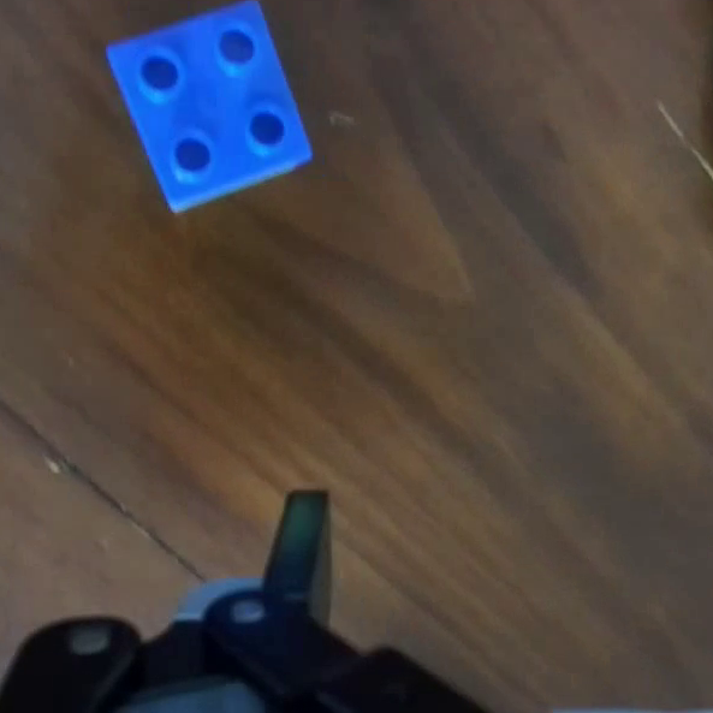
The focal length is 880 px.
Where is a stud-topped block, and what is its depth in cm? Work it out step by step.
Location: (209, 107)
Edges: (137, 132), (286, 77)
Apparent size = √((286 − 137)² + (132 − 77)²) = 159 px
True size ≈ 3.2 cm
Depth = focal length × true size ÷ apparent size = 880 × 3.2 ÷ 159 = 17.7 cm
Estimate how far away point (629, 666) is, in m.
0.278
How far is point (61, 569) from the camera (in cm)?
23.3
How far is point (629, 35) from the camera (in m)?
0.237
